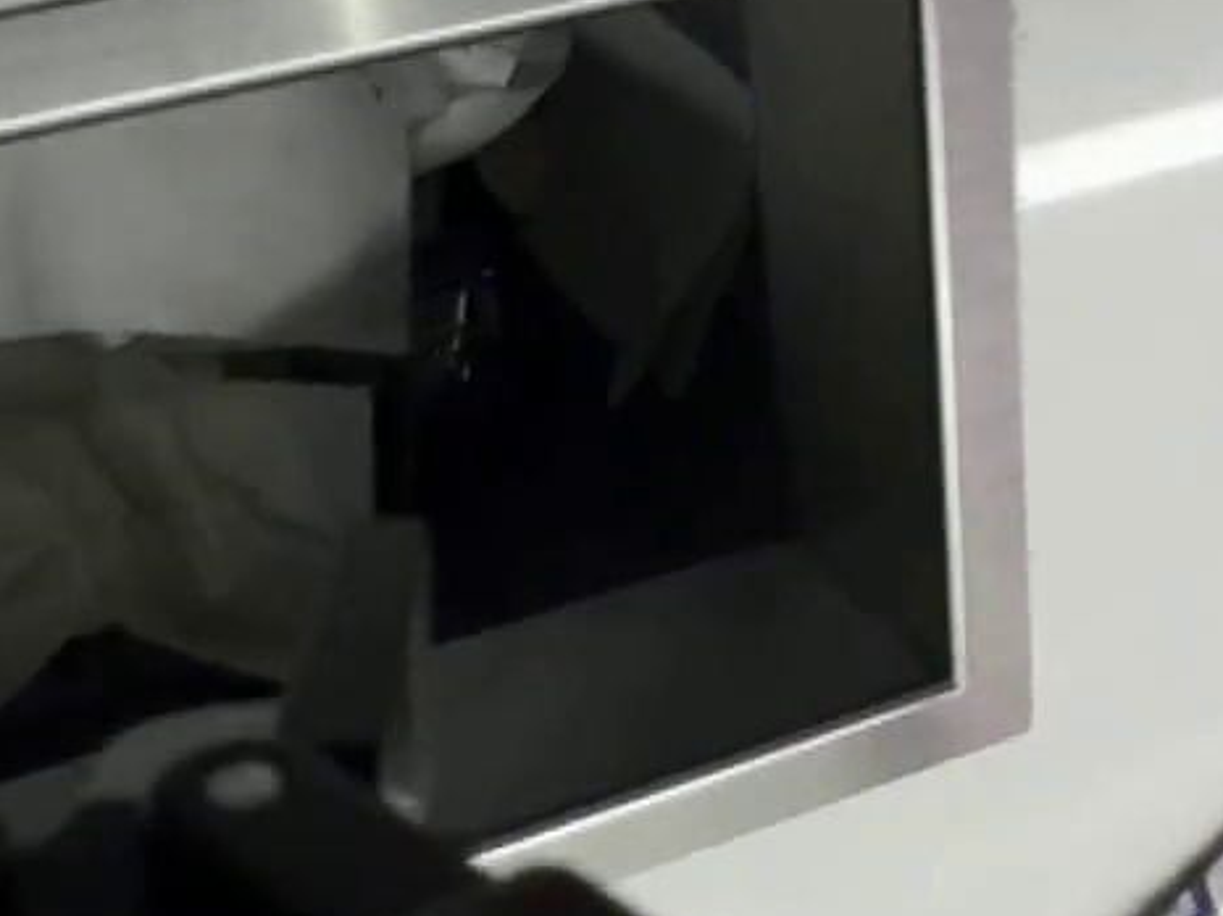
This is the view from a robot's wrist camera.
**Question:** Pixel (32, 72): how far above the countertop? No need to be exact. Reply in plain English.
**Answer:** Pixel (32, 72) is 0 centimetres above the countertop.

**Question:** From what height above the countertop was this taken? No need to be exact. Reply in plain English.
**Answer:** The camera is 30 centimetres above the countertop.

